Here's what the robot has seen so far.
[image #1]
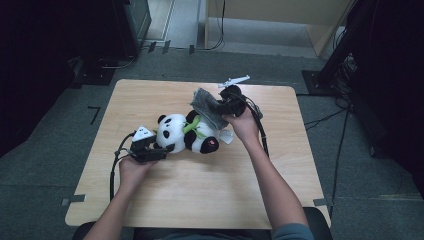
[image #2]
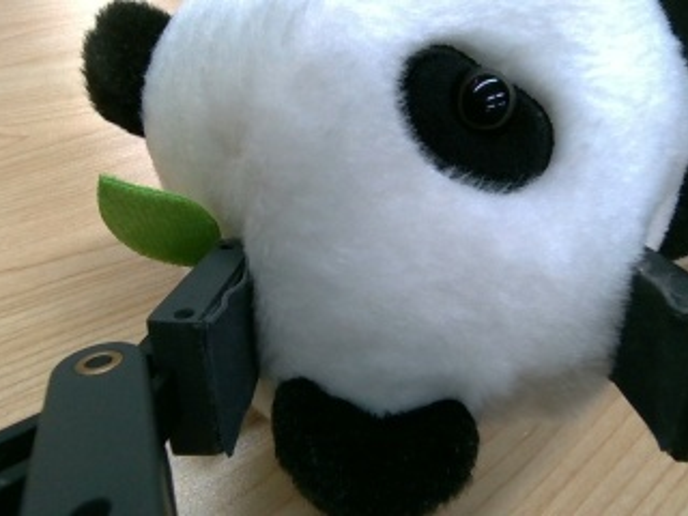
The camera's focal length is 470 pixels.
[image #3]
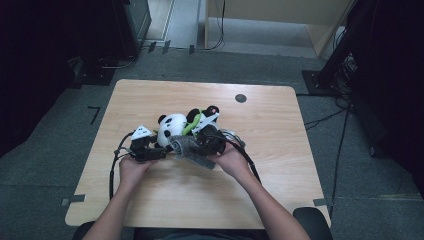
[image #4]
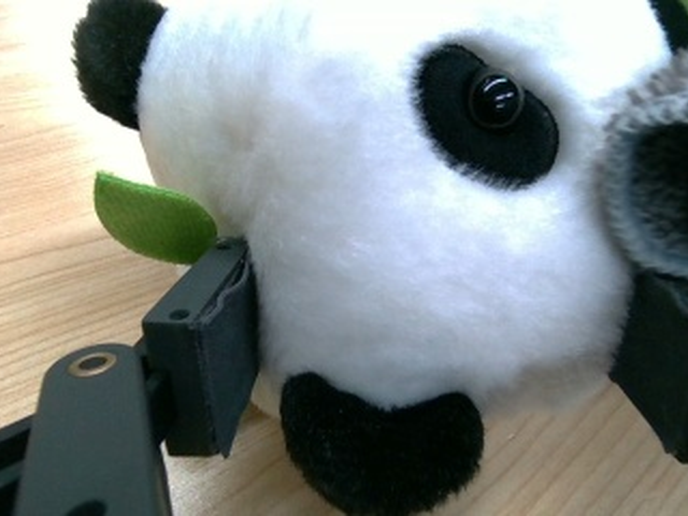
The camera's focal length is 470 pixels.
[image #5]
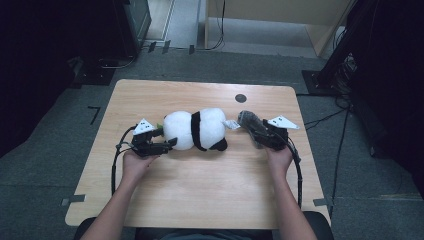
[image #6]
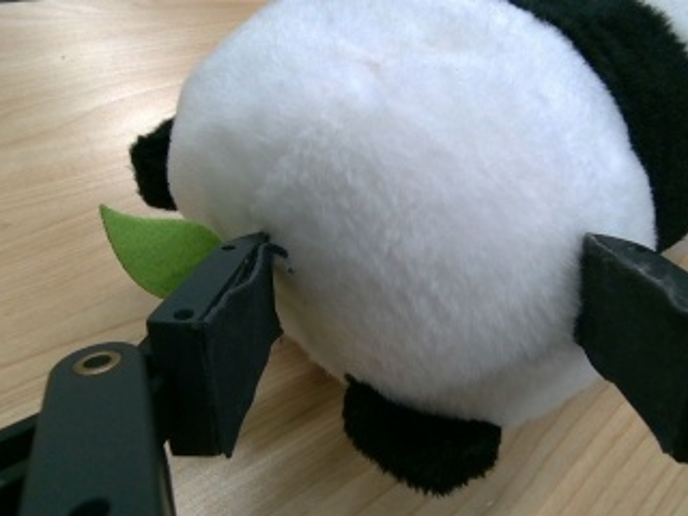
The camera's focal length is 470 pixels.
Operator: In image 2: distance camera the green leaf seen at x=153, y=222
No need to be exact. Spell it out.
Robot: ninety-six millimetres
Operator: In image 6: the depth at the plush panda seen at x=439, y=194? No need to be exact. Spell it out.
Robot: one hundred three millimetres
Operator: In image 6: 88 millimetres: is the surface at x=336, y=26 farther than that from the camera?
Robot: yes
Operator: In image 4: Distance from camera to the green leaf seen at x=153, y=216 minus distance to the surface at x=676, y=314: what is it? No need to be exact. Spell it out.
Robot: twenty-five millimetres
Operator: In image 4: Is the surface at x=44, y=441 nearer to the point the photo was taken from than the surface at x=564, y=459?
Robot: yes
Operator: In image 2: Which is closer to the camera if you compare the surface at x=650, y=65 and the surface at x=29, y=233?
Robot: the surface at x=650, y=65
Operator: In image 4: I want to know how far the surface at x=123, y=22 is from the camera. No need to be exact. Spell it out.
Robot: ninety-five millimetres
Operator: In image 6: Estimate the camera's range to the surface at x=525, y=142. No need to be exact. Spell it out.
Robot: one hundred six millimetres
